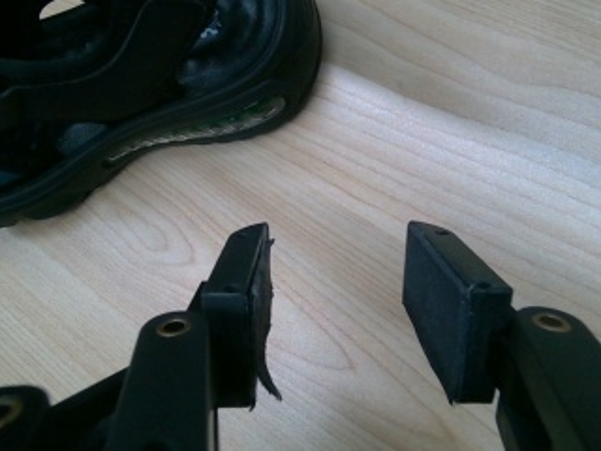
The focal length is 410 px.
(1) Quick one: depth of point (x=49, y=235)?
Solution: Approx. 189mm
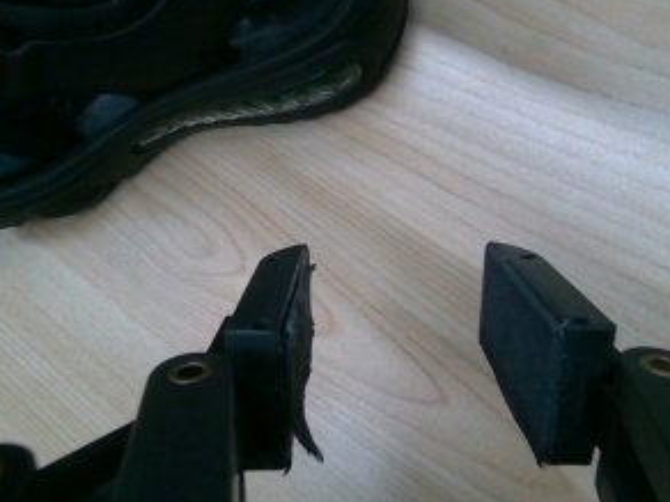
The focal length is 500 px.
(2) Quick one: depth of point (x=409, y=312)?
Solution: Approx. 151mm
